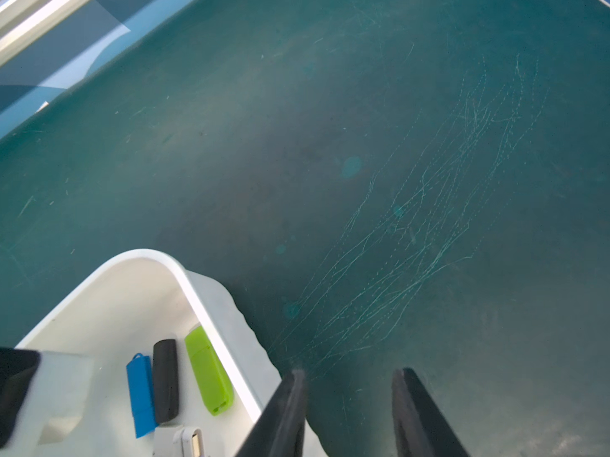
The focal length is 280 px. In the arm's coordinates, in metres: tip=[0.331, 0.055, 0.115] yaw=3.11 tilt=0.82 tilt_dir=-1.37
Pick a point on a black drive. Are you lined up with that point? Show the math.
Black drive: at (165, 386)
Spot straight below the gripper: (380, 366)
Error right in the picture ≈ -0.165 m
Error up in the picture ≈ -0.017 m
Picture right, in the arm's axes = (cos(yaw), sin(yaw)) = (cos(3.11), sin(3.11)) = (-1.000, 0.032)
Picture up, in the arm's axes = (-sin(yaw), cos(yaw)) = (-0.032, -1.000)
Move = error right * picture right + error up * picture up = -0.165 * (-1.000, 0.032) + (-0.017) * (-0.032, -1.000) = (0.166, 0.012) m
Goal = tip + move = (0.331, 0.055) + (0.166, 0.012) = (0.497, 0.067) m
Length of the move = sqrt(0.166^2 + 0.012^2) = 0.166 m
Lined up (within 0.02 m)? 0.166 >= 0.02, so no
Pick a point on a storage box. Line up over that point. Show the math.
Storage box: at (145, 255)
Spot straight below the gripper: (380, 366)
Error right in the picture ≈ -0.147 m
Error up in the picture ≈ 0.064 m
Picture right, in the arm's axes = (cos(yaw), sin(yaw)) = (cos(3.11), sin(3.11)) = (-1.000, 0.032)
Picture up, in the arm's axes = (-sin(yaw), cos(yaw)) = (-0.032, -1.000)
Move = error right * picture right + error up * picture up = -0.147 * (-1.000, 0.032) + 0.064 * (-0.032, -1.000) = (0.145, -0.069) m
Goal = tip + move = (0.331, 0.055) + (0.145, -0.069) = (0.476, -0.014) m
Length of the move = sqrt(0.145^2 + (-0.069)^2) = 0.161 m
Already lined up (within 0.02 m)? 0.161 >= 0.02, so no
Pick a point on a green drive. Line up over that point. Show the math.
Green drive: at (208, 372)
Spot straight below the gripper: (380, 366)
Error right in the picture ≈ -0.128 m
Error up in the picture ≈ -0.007 m
Picture right, in the arm's axes = (cos(yaw), sin(yaw)) = (cos(3.11), sin(3.11)) = (-1.000, 0.032)
Picture up, in the arm's axes = (-sin(yaw), cos(yaw)) = (-0.032, -1.000)
Move = error right * picture right + error up * picture up = -0.128 * (-1.000, 0.032) + (-0.007) * (-0.032, -1.000) = (0.128, 0.003) m
Goal = tip + move = (0.331, 0.055) + (0.128, 0.003) = (0.459, 0.058) m
Length of the move = sqrt(0.128^2 + 0.003^2) = 0.128 m
Already lined up (within 0.02 m)? 0.128 >= 0.02, so no
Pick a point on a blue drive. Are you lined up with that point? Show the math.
Blue drive: at (141, 397)
Spot straight below the gripper: (380, 366)
Error right in the picture ≈ -0.185 m
Error up in the picture ≈ -0.026 m
Picture right, in the arm's axes = (cos(yaw), sin(yaw)) = (cos(3.11), sin(3.11)) = (-1.000, 0.032)
Picture up, in the arm's axes = (-sin(yaw), cos(yaw)) = (-0.032, -1.000)
Move = error right * picture right + error up * picture up = -0.185 * (-1.000, 0.032) + (-0.026) * (-0.032, -1.000) = (0.186, 0.020) m
Goal = tip + move = (0.331, 0.055) + (0.186, 0.020) = (0.517, 0.075) m
Length of the move = sqrt(0.186^2 + 0.020^2) = 0.187 m
Lined up (within 0.02 m)? 0.187 >= 0.02, so no
